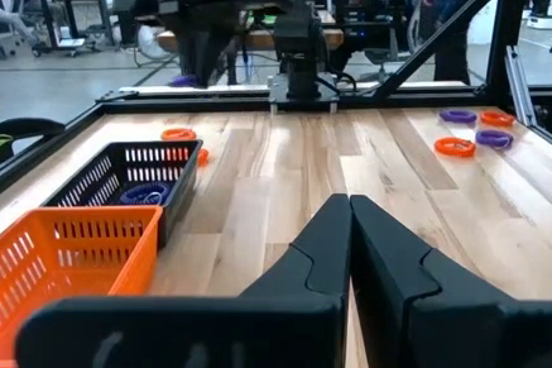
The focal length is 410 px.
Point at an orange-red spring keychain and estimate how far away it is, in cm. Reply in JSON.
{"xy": [454, 147], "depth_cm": 57.8}
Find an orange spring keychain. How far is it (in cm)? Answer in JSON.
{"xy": [495, 118], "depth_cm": 69.3}
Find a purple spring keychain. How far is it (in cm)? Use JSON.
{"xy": [464, 116], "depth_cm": 69.6}
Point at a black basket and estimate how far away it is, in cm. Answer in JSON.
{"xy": [133, 165], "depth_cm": 48.8}
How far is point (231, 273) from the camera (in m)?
0.35
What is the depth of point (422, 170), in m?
0.53
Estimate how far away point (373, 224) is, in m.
0.09
